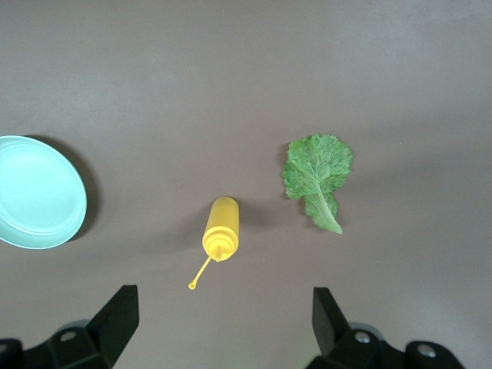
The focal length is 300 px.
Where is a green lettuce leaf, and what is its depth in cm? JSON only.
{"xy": [317, 169], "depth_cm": 48.5}
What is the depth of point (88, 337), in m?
0.110
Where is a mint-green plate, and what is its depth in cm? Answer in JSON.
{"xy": [43, 197], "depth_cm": 51.3}
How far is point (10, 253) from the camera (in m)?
0.549
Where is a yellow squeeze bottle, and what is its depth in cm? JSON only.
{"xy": [221, 237], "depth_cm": 38.2}
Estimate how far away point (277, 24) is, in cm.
44.4
